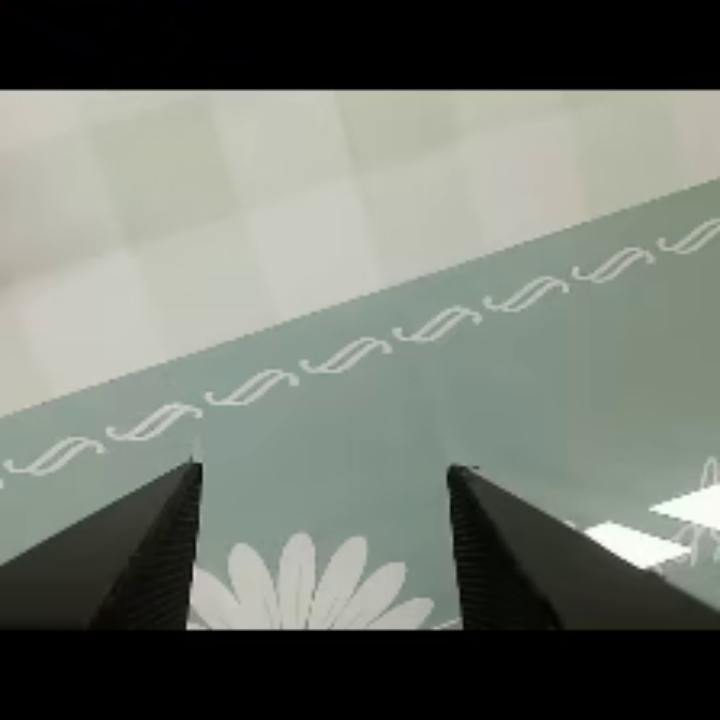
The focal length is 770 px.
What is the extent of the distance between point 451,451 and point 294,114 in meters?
0.128

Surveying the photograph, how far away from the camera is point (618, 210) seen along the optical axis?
274 millimetres

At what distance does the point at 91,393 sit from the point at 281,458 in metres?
0.067

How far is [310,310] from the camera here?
0.851 ft

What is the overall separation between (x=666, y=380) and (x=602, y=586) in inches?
9.32

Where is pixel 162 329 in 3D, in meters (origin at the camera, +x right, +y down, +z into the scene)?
(-0.056, -0.014, 0.251)

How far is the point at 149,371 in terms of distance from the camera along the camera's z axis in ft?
0.828

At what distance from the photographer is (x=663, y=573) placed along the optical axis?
31.1 cm

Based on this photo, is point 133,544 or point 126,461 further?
point 126,461

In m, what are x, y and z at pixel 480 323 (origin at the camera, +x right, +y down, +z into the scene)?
(0.051, -0.017, 0.272)

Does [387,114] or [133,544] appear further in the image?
[387,114]

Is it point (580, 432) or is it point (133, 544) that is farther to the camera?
point (580, 432)

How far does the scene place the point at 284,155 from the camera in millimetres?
248

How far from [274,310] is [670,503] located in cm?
17.4

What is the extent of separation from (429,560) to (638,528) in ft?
0.282

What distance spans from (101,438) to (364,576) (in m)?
0.106

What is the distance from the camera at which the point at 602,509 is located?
0.298 metres

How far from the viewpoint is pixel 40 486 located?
252mm

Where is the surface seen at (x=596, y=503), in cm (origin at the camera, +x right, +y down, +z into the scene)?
(10.0, 5.0, 29.6)

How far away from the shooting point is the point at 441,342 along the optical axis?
270mm

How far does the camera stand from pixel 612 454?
0.294 m
